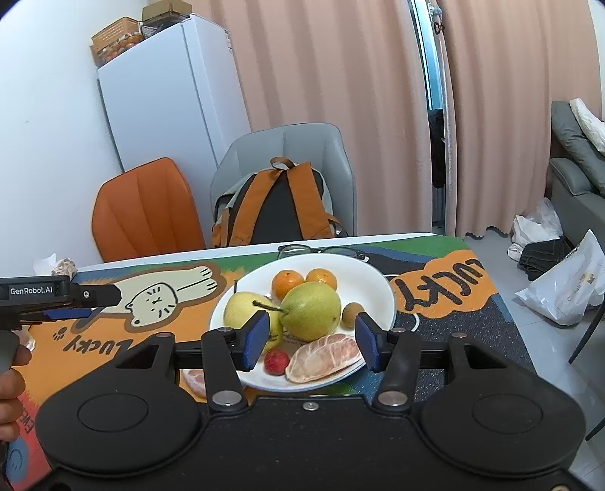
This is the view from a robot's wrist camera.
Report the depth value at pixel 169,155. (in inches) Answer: roughly 40.4 inches
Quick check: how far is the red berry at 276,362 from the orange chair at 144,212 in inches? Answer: roughly 41.1 inches
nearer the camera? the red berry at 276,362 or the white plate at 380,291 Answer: the red berry
